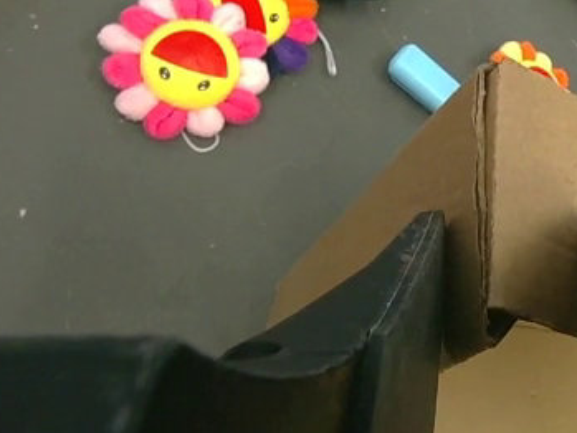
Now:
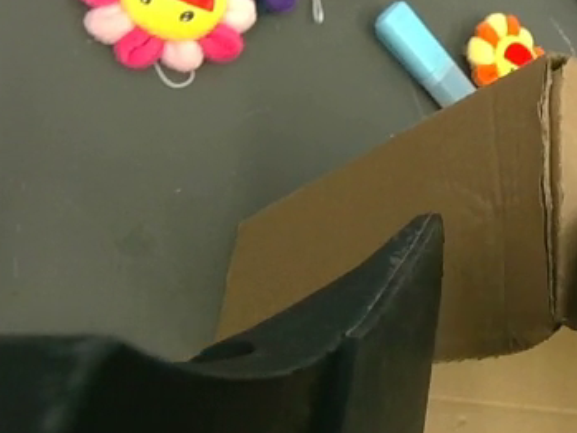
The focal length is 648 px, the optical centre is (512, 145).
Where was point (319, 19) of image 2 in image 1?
[333, 71]
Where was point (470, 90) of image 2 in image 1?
hidden
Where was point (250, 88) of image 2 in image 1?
[273, 144]
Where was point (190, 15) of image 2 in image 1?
[207, 84]
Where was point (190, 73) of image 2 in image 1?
[215, 137]
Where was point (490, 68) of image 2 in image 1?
hidden
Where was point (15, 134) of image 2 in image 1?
[61, 210]
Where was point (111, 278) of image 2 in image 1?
[155, 333]
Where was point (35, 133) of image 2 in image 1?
[79, 207]
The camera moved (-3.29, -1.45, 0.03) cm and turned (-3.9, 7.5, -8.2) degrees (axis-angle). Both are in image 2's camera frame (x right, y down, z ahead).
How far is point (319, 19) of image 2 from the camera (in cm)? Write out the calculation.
Same point in image 1: (333, 71)
Lens distortion: small
Without the rotation = (333, 71) rotated by (3.9, -7.5, 8.2) degrees = (252, -11)
Parallax in x = 252 - 319 = -67 px
Pixels from centre = 252 - 512 = -260 px
Depth = (focal length × move right - pixels from centre × move ahead) / parallax = (648 × (-3.29) - (-260) × 0.03) / (-67) = (-2131.92 - (-7.8)) / (-67) = -2124.12 / (-67) = 31.7 cm
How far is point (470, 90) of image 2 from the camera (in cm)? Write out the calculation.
Same point in image 1: hidden, so can't triangulate
Depth by eye ≈ 36.2 cm
